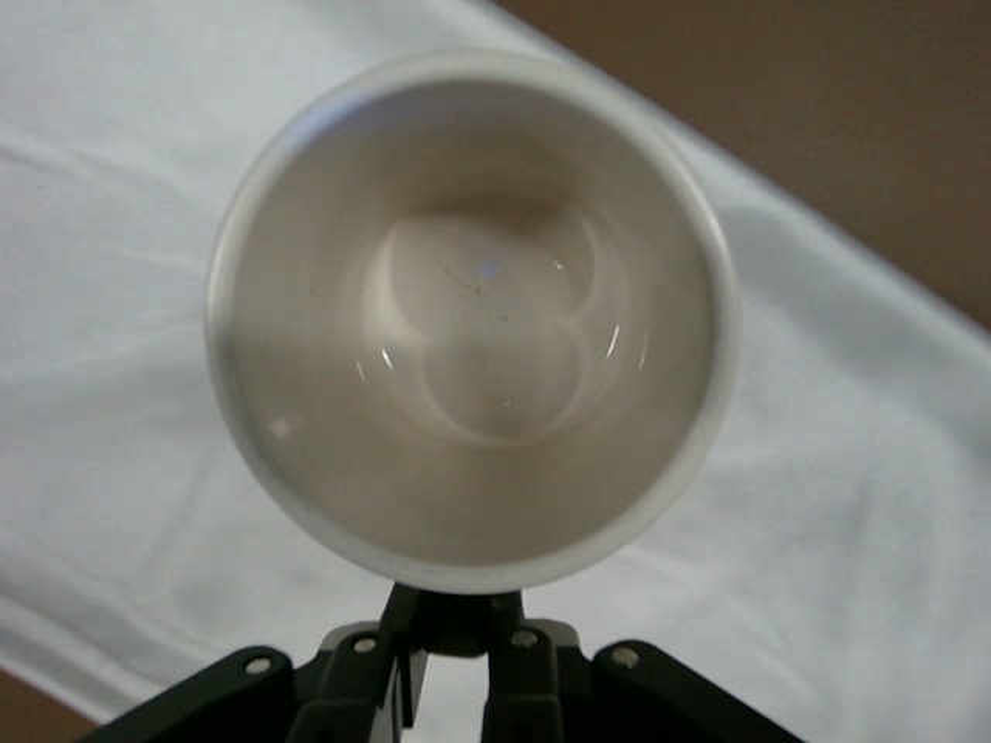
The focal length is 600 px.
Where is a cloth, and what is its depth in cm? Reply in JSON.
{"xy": [816, 573], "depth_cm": 28.6}
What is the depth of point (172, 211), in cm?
28.3
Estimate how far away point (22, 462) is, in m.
0.300
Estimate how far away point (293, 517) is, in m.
0.112
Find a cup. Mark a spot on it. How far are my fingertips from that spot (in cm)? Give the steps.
Where the fingertips would meet: pixel (460, 592), depth ≈ 16.4 cm
Cup: pixel (473, 313), depth ≈ 18.3 cm
Forward = object depth − fingertip depth = 18.3 − 16.4 = 1.9 cm
Right of the fingertips ≈ 0.3 cm
Down from the fingertips ≈ -7.8 cm
Straight-line distance = √(forward² + right² + down²) = √(1.9² + 0.3² + (-7.8)²) = 8.0 cm
